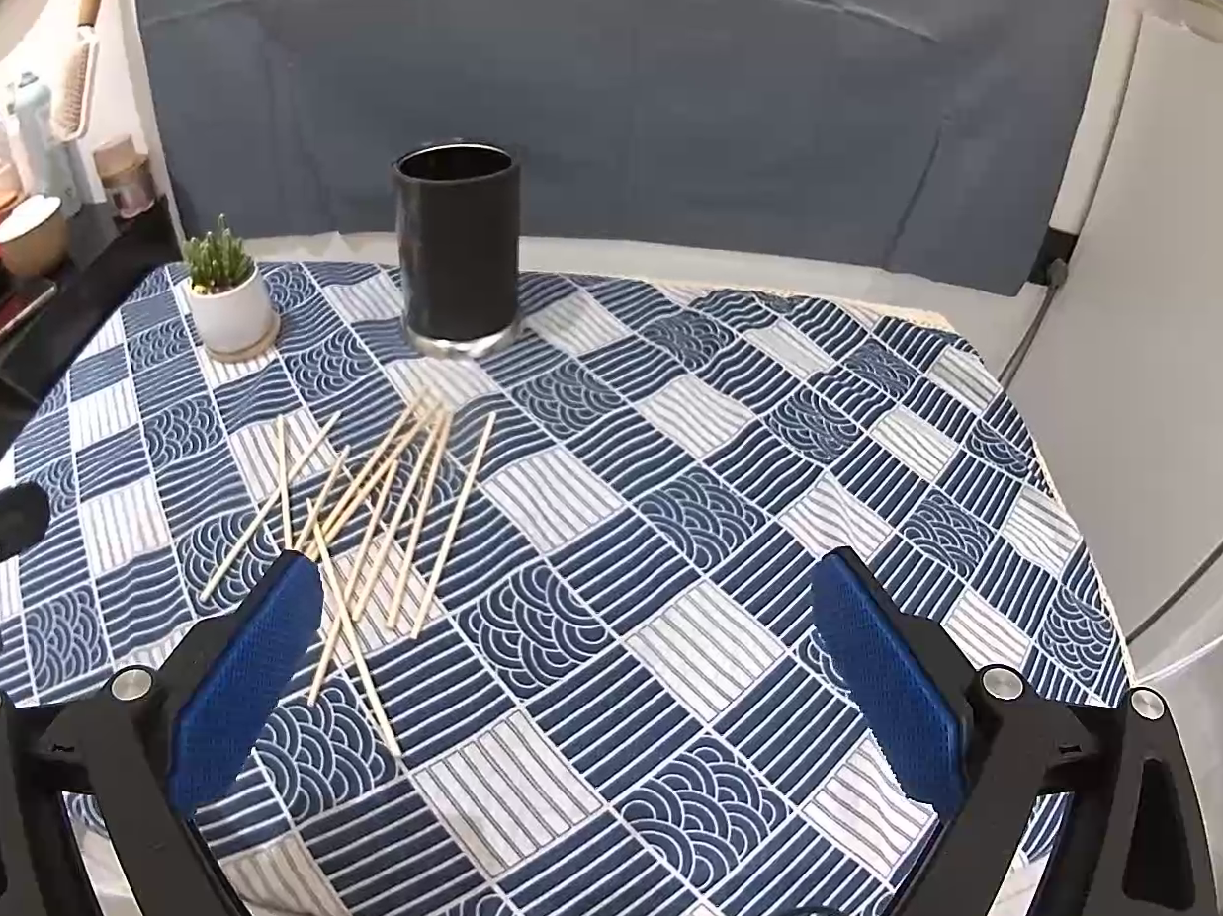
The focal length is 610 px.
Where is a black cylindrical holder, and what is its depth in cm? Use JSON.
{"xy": [459, 194], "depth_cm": 44.5}
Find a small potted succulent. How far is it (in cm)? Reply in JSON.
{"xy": [227, 301], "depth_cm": 47.7}
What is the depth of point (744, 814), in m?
0.256
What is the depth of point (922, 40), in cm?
49.3
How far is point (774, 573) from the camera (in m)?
0.380
